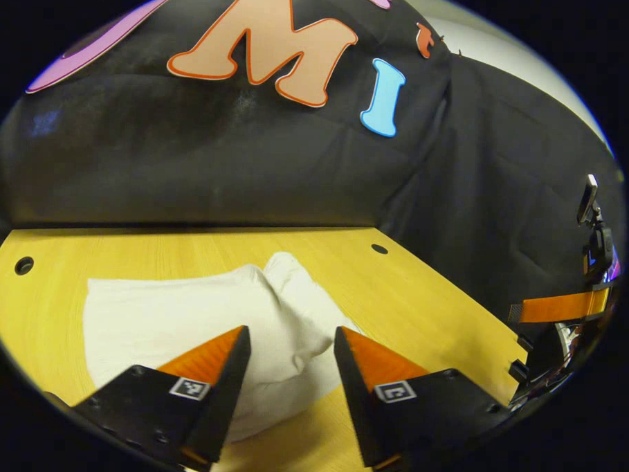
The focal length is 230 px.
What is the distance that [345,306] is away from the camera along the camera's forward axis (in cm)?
33.0

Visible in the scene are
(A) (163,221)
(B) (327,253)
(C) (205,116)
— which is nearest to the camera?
(C) (205,116)

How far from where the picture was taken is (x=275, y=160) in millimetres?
391

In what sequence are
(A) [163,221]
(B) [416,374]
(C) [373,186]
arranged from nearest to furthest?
(B) [416,374] < (A) [163,221] < (C) [373,186]

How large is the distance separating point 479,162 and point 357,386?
2.776ft

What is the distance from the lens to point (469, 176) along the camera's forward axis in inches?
24.33

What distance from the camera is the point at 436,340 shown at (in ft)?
0.97

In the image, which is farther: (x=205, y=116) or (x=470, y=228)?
(x=470, y=228)

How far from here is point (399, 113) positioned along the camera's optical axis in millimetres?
500

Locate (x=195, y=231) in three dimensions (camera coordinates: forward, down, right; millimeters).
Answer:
(402, -11, -240)

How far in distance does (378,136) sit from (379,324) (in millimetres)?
491

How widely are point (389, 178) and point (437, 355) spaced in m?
0.55

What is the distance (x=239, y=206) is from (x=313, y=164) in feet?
0.60

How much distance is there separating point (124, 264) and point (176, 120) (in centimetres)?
26.5

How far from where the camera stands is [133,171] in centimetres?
24.5

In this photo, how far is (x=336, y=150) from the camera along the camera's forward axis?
0.46 meters

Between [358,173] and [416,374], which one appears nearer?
[416,374]

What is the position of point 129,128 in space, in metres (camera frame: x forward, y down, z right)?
(0.196, -0.180, -0.260)

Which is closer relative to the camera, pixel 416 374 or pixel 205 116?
pixel 416 374

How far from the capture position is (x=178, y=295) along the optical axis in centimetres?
23.2

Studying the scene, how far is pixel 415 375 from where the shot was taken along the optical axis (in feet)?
0.24

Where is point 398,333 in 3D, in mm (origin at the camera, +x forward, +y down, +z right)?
(300, 171, 134)

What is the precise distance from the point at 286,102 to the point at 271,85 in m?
0.05
